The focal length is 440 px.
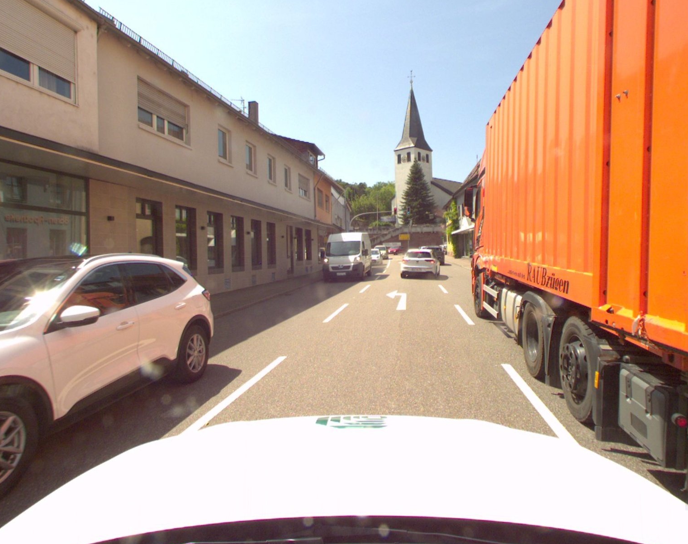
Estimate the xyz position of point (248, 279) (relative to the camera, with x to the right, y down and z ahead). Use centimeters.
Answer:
(-397, 26, 1828)

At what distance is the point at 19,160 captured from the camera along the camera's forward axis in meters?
7.96

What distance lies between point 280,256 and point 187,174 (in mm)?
8870

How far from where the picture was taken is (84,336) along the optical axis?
12.2 ft

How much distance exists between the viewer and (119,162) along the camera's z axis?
10746 millimetres

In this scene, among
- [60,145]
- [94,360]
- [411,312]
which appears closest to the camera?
[94,360]

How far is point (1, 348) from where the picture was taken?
10.2 feet

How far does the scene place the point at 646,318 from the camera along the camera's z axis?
233 centimetres

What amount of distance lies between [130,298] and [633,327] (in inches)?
157

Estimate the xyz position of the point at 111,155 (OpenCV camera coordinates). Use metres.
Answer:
(-5.61, -2.80, 10.46)

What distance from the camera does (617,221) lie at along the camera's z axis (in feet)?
8.63

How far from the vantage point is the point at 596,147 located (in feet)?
9.08

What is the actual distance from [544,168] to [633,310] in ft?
8.76

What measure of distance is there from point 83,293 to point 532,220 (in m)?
5.05

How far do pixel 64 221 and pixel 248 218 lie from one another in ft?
30.9

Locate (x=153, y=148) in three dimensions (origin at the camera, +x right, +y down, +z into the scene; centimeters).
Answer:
(-532, -340, 1208)

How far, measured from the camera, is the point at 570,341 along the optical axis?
13.8 feet

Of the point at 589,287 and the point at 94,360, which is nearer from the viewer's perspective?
the point at 589,287

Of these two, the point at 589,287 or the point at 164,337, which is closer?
the point at 589,287

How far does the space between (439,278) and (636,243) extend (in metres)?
19.7

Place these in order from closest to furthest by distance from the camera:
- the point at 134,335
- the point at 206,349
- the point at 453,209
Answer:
1. the point at 134,335
2. the point at 206,349
3. the point at 453,209

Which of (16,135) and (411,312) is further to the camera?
(411,312)

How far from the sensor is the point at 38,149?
7194mm
